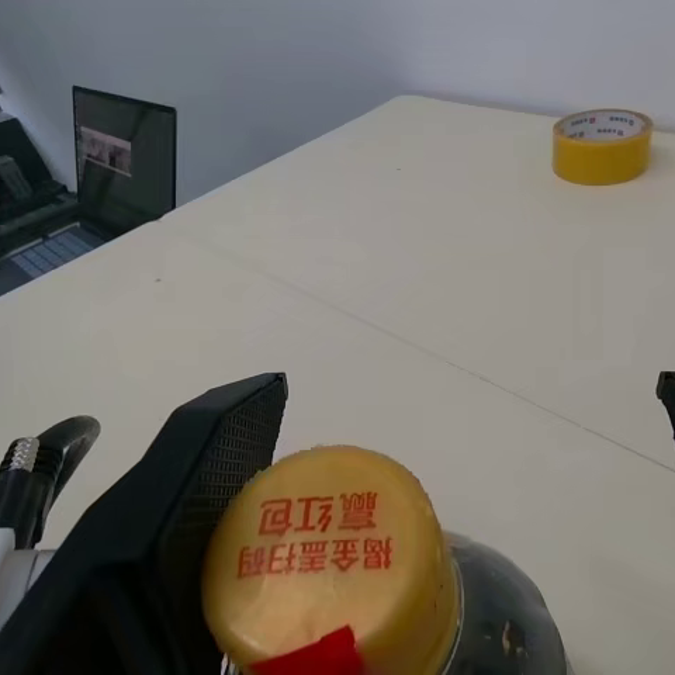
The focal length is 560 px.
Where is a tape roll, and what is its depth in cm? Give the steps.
Position in the image: (602, 146)
Edge pixels: (554, 147), (648, 147)
Size in the image = 648 - 554 = 94 px
Real size ≈ 8.6 cm
Distance = focal length × real size / size in the image = 560 × 8.6 / 94 = 51.2 cm
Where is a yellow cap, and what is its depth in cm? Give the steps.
Position in the image: (328, 544)
Edge pixels: (206, 560), (450, 560)
Size in the image = 450 - 206 = 244 px
Real size ≈ 2.9 cm
Distance = focal length × real size / size in the image = 560 × 2.9 / 244 = 6.7 cm
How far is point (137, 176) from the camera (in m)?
0.88
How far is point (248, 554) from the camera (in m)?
0.07
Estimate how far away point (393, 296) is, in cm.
44.1
